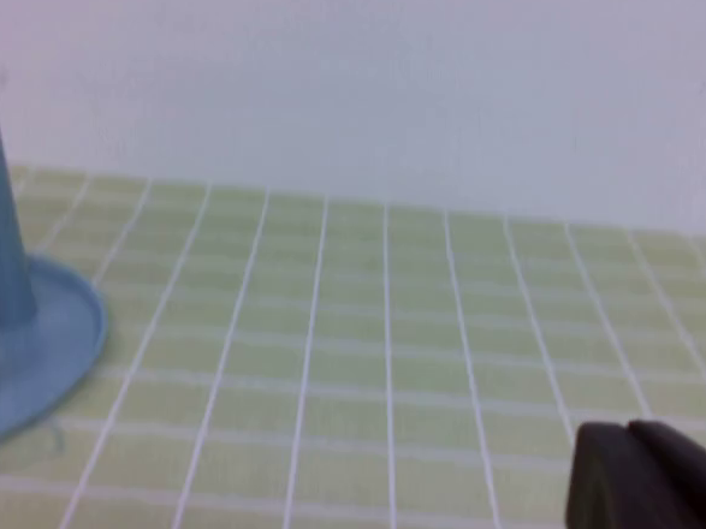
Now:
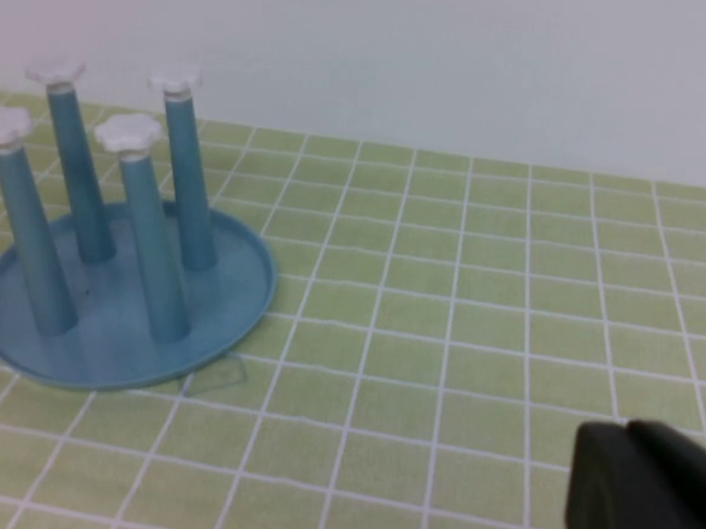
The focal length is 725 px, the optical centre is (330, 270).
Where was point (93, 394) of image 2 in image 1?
out of view
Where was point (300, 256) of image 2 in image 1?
[137, 306]
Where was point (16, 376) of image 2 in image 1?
out of view
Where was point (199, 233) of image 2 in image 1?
[10, 283]
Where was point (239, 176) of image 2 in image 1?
[70, 223]
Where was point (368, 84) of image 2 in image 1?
[214, 125]
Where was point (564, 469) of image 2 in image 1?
[433, 519]
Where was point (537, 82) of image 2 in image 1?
[385, 119]
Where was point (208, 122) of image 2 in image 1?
[37, 168]
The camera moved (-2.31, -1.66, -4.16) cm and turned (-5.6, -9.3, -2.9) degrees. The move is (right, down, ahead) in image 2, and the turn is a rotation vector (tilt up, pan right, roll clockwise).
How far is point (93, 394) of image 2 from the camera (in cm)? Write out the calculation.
In image 1: out of view, so can't triangulate
Depth ≈ 38.4 cm
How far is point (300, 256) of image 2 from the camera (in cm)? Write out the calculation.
In image 1: (137, 306)
Lens distortion: small
With the camera's turn undone = (137, 306) rotated by (5.6, 9.3, 2.9) degrees = (259, 228)
Parallax in x = 259 - 300 = -41 px
Pixels from centre = 259 - 330 = -71 px
Depth = (focal length · move right - pixels from centre · move ahead) / parallax = (725 · (-2.31) - (-71) · (-4.16)) / (-41) = (-1674.75 - 295.36) / (-41) = -1970.11 / (-41) = 48.1 cm
